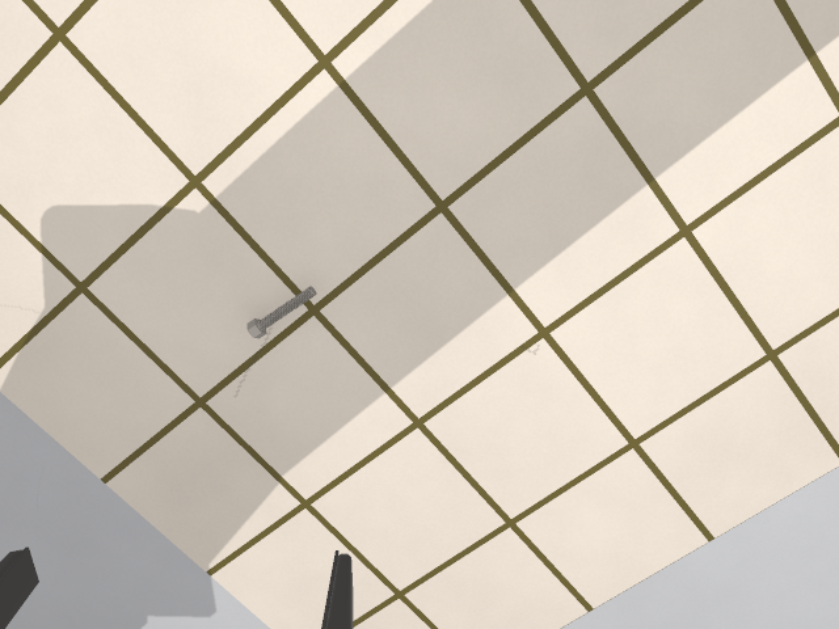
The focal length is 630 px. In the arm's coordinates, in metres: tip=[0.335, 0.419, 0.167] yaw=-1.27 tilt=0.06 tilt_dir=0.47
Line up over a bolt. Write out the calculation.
Bolt: pixel (278, 313)
Going straight down, the gripper lands at: (272, 398)
Gap right in the picture ≈ 0.004 m
Gap up in the picture ≈ 0.028 m
Picture right, in the arm's axes = (cos(yaw), sin(yaw)) = (cos(-1.27), sin(-1.27)) = (0.296, -0.955)
Picture up, in the arm's axes = (-sin(yaw), cos(yaw)) = (0.955, 0.296)
Move = gap right × picture right + gap up × picture up = 0.004 × (0.296, -0.955) + 0.028 × (0.955, 0.296) = (0.028, 0.004) m
New position = tip + move = (0.335, 0.419) + (0.028, 0.004) = (0.363, 0.423) m
Distance to move = √(0.028² + 0.004²) = 0.028 m
Lined up before moving (within 0.02 m)? 0.028 ≥ 0.02, so no
